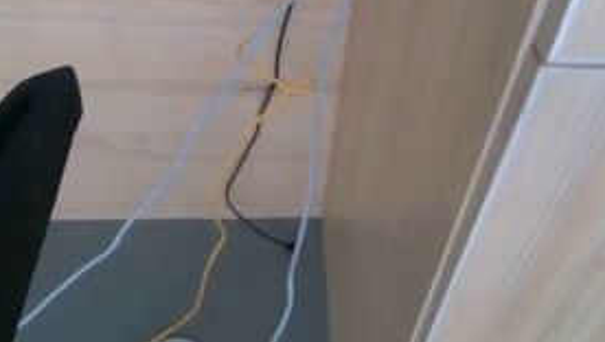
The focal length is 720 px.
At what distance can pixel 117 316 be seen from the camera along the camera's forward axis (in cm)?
123.8

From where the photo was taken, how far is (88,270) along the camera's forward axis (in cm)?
128.3

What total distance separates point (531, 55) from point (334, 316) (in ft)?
2.703

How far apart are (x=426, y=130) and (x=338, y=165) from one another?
1.590 ft

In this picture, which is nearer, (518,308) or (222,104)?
(518,308)

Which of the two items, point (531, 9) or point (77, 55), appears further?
point (77, 55)

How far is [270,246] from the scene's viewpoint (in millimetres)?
1313

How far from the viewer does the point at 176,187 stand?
1.285 metres

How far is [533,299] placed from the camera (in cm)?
57.2

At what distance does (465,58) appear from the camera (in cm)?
51.9

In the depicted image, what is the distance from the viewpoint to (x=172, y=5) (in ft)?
3.248

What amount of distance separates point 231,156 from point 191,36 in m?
0.258

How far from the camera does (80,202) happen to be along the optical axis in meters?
1.307

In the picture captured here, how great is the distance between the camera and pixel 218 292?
1.263 metres

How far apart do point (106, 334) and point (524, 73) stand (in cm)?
96.9

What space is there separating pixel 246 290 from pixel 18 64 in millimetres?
518

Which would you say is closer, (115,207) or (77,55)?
(77,55)

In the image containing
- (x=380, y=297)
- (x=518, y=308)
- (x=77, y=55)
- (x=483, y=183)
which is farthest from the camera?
(x=77, y=55)

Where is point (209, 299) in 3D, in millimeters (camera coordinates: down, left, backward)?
(216, 154, -1258)

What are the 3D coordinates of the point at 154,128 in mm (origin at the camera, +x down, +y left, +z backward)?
(-66, 232, -1170)

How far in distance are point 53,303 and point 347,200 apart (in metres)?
0.550

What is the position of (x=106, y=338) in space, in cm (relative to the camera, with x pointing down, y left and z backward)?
(27.1, 31.5, -121.8)

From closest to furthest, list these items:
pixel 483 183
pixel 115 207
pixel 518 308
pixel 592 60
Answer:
pixel 592 60 < pixel 483 183 < pixel 518 308 < pixel 115 207
